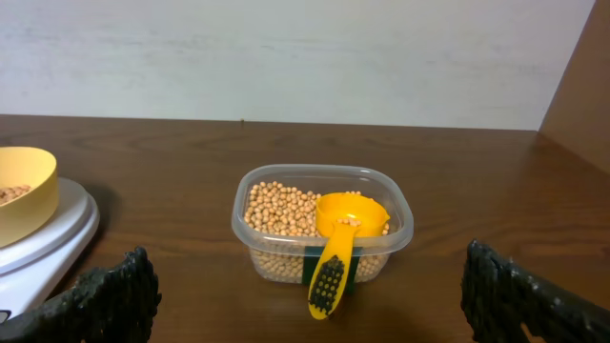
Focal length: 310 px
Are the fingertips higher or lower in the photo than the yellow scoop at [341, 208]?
In the photo, the fingertips appear lower than the yellow scoop at [341, 208].
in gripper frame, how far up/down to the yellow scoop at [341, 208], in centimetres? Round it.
The up/down offset of the yellow scoop at [341, 208] from the tool axis, in gripper coordinates, is 9 centimeters down.
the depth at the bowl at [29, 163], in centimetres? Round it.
The camera is 31 centimeters from the bowl at [29, 163].
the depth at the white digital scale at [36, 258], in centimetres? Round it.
The camera is 26 centimeters from the white digital scale.
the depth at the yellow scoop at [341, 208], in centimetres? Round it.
The camera is 31 centimeters from the yellow scoop at [341, 208].
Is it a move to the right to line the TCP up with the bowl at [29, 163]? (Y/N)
N
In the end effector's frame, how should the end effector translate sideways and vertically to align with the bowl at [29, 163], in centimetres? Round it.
The in-plane displacement from the gripper axis to the bowl at [29, 163] amounts to 28 centimeters left and 5 centimeters down.
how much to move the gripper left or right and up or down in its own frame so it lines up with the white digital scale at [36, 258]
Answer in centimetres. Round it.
The alignment correction needed for the white digital scale at [36, 258] in gripper coordinates is 23 centimeters left and 11 centimeters down.
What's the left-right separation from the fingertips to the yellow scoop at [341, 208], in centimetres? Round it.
Just about 4 centimeters right.
